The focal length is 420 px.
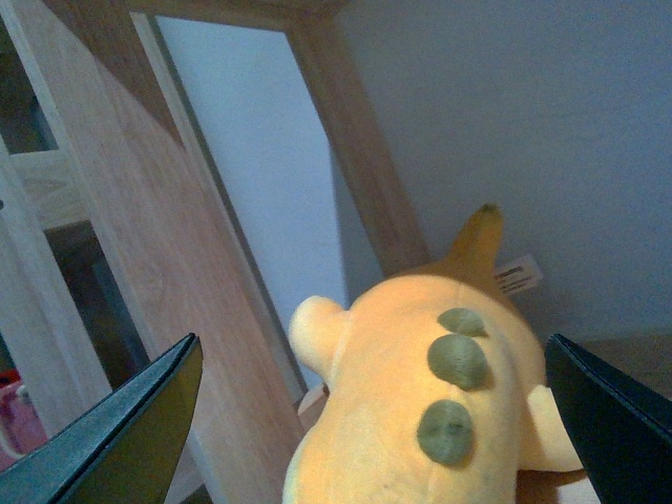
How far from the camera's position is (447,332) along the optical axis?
162 millimetres

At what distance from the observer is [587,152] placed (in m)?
0.321

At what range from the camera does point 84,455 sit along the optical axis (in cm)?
6.4

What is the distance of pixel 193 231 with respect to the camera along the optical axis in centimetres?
24.9

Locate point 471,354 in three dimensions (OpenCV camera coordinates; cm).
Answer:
(4.8, 3.5, 14.8)

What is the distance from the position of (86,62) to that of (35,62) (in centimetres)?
2.4

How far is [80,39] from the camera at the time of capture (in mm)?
229

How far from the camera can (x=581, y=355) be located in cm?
9.1

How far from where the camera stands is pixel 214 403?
23.3 centimetres

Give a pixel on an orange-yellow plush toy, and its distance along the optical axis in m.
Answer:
(420, 389), 0.145 m

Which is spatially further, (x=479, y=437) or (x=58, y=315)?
(x=58, y=315)

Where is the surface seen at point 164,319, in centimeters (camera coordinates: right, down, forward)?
(-9.3, 3.4, 22.7)

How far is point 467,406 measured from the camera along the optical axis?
0.136 m

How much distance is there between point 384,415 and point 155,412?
3.49 inches

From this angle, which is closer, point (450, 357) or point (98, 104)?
point (450, 357)

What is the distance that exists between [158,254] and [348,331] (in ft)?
0.375

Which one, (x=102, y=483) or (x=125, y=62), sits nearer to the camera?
(x=102, y=483)
